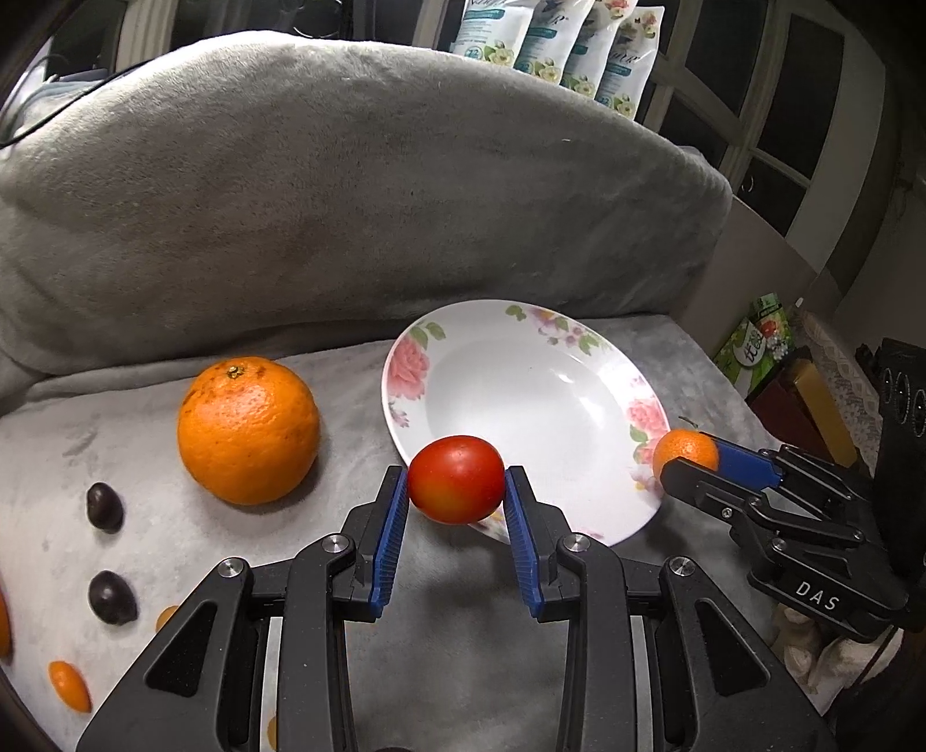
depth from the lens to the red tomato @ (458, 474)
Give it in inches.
4.2 in
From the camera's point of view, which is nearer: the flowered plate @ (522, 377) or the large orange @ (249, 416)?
the large orange
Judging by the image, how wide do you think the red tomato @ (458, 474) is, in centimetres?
3.1 cm
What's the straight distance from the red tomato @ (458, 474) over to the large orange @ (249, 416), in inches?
3.4 in
